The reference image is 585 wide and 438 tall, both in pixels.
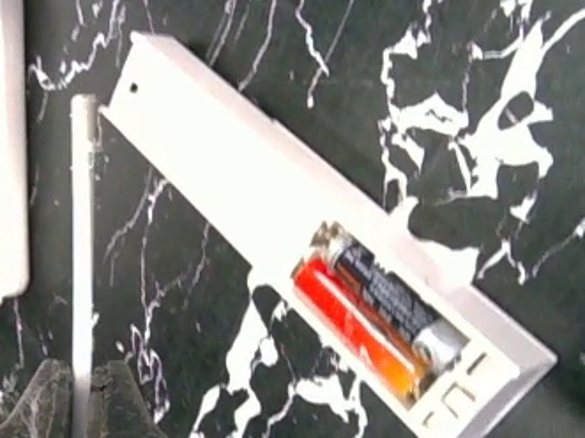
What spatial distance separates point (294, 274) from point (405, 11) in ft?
0.237

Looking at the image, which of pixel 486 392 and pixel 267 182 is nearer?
pixel 486 392

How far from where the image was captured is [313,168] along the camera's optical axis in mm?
215

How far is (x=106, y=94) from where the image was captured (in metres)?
0.285

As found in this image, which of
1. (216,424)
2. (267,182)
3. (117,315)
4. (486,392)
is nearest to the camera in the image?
(486,392)

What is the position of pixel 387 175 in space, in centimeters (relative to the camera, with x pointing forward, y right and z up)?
(21.4, 2.4, 1.1)

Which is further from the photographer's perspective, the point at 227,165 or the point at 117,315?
the point at 117,315

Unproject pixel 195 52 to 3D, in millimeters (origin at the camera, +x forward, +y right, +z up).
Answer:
(256, -33, 55)

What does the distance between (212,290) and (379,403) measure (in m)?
0.068

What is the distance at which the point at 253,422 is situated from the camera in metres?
0.247

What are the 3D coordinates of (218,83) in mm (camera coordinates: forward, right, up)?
(238, -23, 41)

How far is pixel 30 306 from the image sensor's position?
0.324 m

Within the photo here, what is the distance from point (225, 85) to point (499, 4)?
0.262 ft

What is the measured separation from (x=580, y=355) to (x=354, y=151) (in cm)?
7.7

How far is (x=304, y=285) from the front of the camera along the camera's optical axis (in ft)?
0.674

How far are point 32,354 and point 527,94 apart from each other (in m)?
0.232

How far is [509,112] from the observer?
19.5cm

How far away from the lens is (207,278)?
257 mm

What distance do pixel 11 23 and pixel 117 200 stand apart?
0.305 ft

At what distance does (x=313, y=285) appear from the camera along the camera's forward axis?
0.669 ft

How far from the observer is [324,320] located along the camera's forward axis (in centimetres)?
20.2

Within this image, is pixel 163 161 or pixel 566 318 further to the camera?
pixel 163 161

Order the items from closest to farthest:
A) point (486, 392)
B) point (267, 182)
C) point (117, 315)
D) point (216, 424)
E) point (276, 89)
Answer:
point (486, 392)
point (267, 182)
point (276, 89)
point (216, 424)
point (117, 315)
